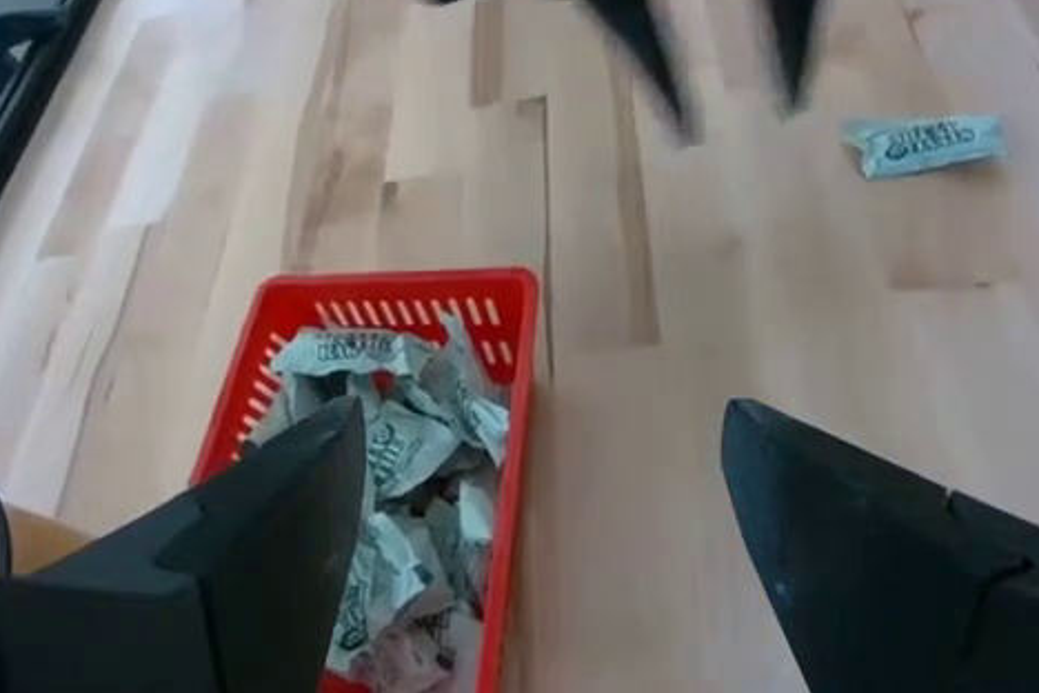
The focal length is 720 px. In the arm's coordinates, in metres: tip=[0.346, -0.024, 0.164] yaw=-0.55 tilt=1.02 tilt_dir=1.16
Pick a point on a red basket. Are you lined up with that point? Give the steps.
Red basket: pixel (394, 300)
Going straight down, the gripper lands at: (625, 656)
Error right in the image ≈ -0.069 m
Error up in the image ≈ 0.116 m
Image right, in the arm's axes = (cos(yaw), sin(yaw)) = (cos(-0.55), sin(-0.55)) = (0.853, -0.523)
Image up, in the arm's axes = (-sin(yaw), cos(yaw)) = (0.523, 0.853)
Move = error right × image right + error up × image up = -0.069 × (0.853, -0.523) + 0.116 × (0.523, 0.853) = (0.002, 0.135) m
Target = tip + move = (0.346, -0.024) + (0.002, 0.135) = (0.348, 0.111) m
Length of the move = √(0.002² + 0.135²) = 0.135 m
Lined up (within 0.02 m)? 0.135 ≥ 0.02, so no
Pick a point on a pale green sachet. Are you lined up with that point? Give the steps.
Pale green sachet: pixel (906, 145)
Going straight down, the gripper lands at: (625, 656)
Error right in the image ≈ 0.140 m
Error up in the image ≈ 0.181 m
Image right, in the arm's axes = (cos(yaw), sin(yaw)) = (cos(-0.55), sin(-0.55)) = (0.853, -0.523)
Image up, in the arm's axes = (-sin(yaw), cos(yaw)) = (0.523, 0.853)
Move = error right × image right + error up × image up = 0.140 × (0.853, -0.523) + 0.181 × (0.523, 0.853) = (0.214, 0.081) m
Target = tip + move = (0.346, -0.024) + (0.214, 0.081) = (0.560, 0.057) m
Length of the move = √(0.214² + 0.081²) = 0.229 m
Lined up (within 0.02 m)? 0.229 ≥ 0.02, so no
